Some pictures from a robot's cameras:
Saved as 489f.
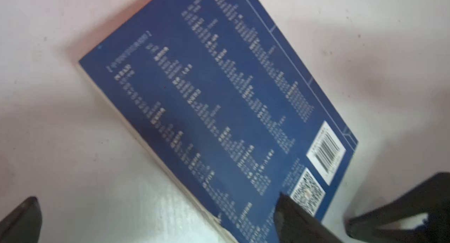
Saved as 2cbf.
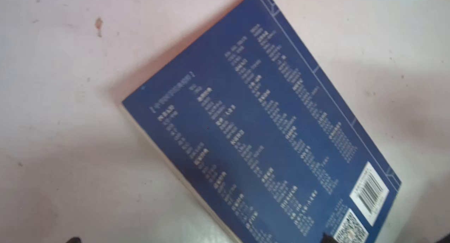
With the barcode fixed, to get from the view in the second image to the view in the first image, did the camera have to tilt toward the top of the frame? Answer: no
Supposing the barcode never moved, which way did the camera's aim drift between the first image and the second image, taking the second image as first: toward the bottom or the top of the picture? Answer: the bottom
